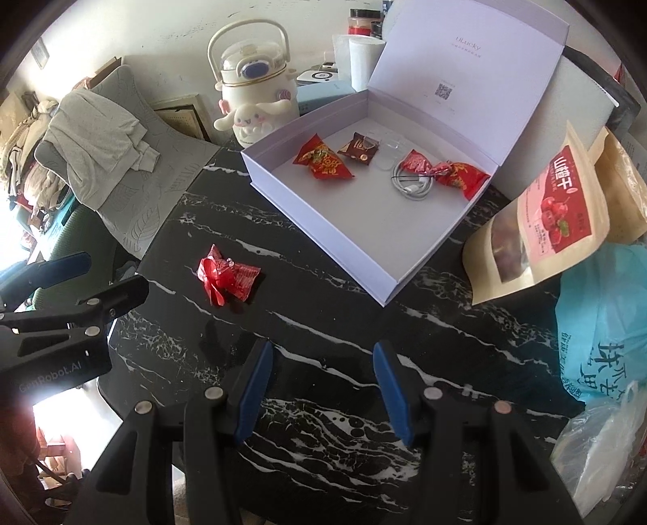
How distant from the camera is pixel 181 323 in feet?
0.765

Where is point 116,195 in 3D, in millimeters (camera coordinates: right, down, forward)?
(-659, -270, 561)

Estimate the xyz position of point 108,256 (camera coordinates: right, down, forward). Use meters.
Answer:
(-0.851, -0.092, 0.717)

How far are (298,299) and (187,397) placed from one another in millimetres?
156

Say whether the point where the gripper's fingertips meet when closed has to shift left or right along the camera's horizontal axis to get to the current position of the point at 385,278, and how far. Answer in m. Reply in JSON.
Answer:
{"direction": "right", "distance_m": 0.047}

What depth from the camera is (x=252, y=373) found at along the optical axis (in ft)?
0.291

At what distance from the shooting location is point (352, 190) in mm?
272

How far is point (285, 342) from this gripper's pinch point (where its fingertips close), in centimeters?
10.1

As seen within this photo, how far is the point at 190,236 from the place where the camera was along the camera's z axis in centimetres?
27.1

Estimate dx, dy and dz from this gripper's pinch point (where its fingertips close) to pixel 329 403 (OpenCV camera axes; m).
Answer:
(0.006, 0.073, 0.071)

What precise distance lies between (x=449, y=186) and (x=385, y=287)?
0.181 metres

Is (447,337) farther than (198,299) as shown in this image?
No

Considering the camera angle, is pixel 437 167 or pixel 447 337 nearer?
pixel 447 337

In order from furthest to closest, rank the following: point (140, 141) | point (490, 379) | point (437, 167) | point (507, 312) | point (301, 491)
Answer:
point (140, 141)
point (437, 167)
point (507, 312)
point (490, 379)
point (301, 491)

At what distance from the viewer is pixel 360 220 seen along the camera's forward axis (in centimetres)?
25.8

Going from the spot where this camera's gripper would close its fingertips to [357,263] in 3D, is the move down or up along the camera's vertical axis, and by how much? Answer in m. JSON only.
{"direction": "up", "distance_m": 0.050}

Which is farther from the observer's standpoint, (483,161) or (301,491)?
(483,161)

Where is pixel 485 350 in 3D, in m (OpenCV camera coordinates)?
(0.164, 0.072, 0.204)

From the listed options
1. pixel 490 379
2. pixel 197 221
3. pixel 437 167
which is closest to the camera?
pixel 490 379

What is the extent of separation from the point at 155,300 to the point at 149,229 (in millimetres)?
521

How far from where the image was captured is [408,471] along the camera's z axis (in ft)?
0.555

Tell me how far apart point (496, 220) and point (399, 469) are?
249mm

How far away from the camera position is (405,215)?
25.7 cm

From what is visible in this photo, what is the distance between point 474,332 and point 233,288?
24.4 cm

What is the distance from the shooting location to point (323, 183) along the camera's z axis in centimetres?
27.9

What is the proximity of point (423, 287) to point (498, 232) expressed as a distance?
93 millimetres

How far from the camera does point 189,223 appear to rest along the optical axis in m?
0.279
